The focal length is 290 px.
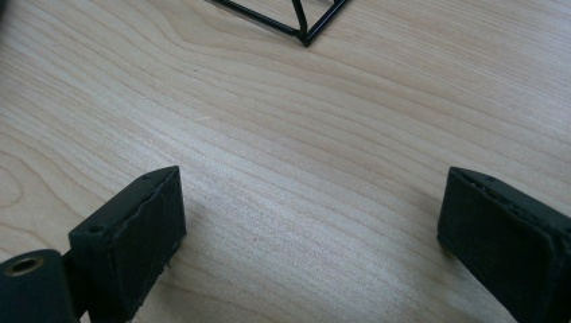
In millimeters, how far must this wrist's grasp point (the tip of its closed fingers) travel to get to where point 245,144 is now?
27

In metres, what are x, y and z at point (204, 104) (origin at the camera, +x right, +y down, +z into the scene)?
(-0.034, -0.024, 0.123)

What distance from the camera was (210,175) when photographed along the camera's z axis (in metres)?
0.11

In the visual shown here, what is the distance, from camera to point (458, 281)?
0.299 feet

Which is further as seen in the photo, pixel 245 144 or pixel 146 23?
pixel 146 23

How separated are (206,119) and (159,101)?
0.02 meters

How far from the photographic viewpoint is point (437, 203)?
0.10 metres

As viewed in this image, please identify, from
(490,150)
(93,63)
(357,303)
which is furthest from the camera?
(93,63)

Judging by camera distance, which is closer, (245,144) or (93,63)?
(245,144)

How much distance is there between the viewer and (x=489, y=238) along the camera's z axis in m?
0.07

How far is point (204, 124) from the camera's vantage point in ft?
0.39

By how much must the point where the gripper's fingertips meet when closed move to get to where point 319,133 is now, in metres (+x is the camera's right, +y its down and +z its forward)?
(0.005, -0.017, 0.003)

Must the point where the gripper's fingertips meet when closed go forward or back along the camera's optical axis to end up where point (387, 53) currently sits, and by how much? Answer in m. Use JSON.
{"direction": "forward", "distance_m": 0.023}

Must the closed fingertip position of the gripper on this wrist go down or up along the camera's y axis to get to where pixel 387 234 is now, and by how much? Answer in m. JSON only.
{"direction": "down", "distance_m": 0.018}

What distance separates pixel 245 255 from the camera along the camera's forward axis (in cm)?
9.5

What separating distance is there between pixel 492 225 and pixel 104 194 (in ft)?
0.39

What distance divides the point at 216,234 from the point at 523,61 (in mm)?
153

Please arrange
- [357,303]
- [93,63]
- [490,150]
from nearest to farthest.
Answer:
[357,303] < [490,150] < [93,63]

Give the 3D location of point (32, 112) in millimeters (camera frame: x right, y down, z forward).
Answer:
(-106, -21, 122)

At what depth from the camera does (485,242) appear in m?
0.07

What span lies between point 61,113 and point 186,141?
0.06 m

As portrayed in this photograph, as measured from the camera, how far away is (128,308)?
2.37 inches

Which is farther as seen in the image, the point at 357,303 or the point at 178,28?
the point at 178,28

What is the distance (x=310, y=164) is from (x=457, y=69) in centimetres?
8.3

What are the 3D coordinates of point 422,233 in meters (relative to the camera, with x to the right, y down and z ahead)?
(0.046, 0.024, 0.098)

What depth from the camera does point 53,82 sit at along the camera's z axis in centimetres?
13.0

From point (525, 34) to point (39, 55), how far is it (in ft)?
0.76
